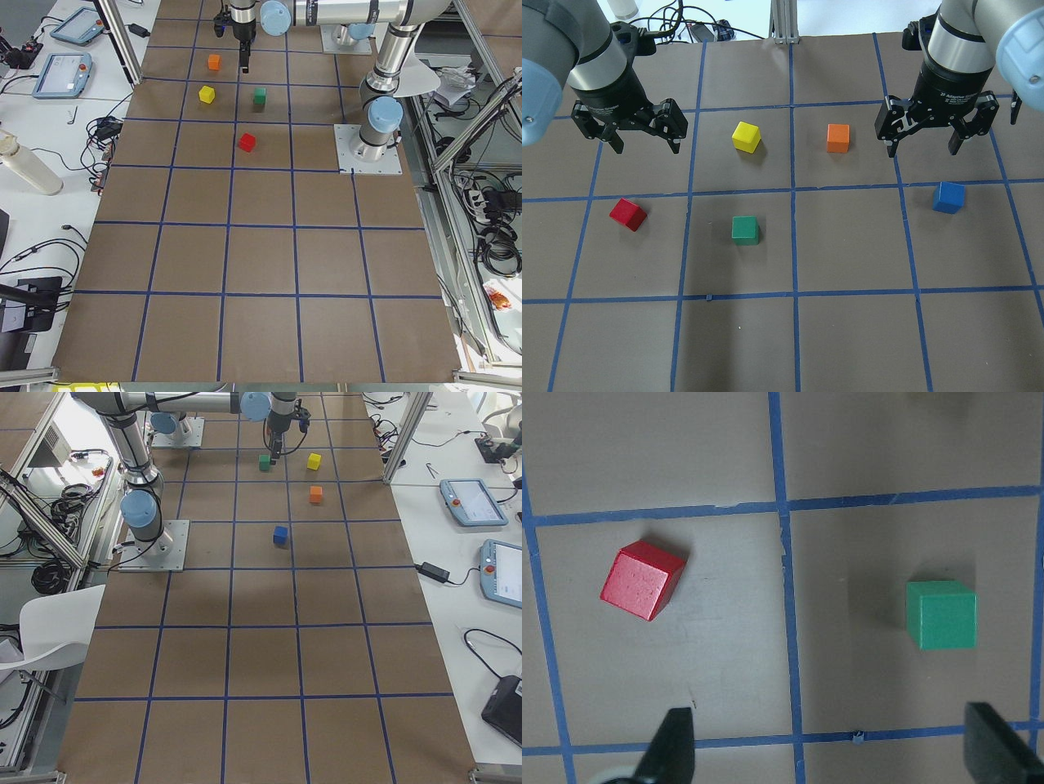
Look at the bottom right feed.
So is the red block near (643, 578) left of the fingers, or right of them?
To center on the red block near (643, 578), the arm must translate left.
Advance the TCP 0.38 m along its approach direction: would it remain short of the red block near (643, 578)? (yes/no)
No.
